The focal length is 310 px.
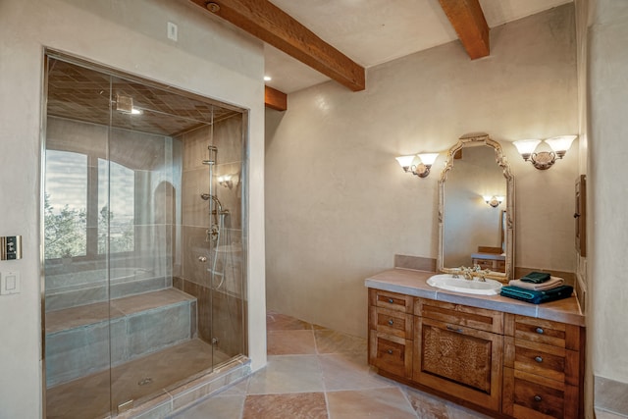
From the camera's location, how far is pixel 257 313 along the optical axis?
9.41 feet

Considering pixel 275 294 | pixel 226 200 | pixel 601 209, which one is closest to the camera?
pixel 601 209

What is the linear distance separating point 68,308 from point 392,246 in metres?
2.94

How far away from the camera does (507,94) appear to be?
8.70 ft

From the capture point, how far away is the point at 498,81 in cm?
270

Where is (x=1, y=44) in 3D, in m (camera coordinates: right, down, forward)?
(-1.52, -0.80, 1.53)

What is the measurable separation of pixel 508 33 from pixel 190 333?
3.98m

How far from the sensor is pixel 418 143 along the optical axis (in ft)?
10.4

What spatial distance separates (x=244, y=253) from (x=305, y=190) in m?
1.52

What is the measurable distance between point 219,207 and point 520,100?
280cm

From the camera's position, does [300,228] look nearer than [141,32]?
No

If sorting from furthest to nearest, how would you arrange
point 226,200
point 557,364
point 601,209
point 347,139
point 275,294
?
point 275,294
point 347,139
point 226,200
point 557,364
point 601,209

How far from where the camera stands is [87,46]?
1.82 meters

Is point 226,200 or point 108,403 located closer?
point 108,403

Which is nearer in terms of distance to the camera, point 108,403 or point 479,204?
point 108,403

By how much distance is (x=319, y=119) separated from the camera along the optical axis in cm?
396

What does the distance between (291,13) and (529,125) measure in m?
2.14

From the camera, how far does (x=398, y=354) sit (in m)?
2.61

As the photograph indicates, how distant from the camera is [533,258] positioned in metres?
2.54

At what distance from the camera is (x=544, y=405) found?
1.97 metres

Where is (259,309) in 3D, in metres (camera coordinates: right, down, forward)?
(-0.50, 0.92, 2.88)

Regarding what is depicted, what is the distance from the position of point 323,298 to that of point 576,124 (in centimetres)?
300

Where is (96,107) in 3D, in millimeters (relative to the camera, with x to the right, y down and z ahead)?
(-1668, -783, 2416)
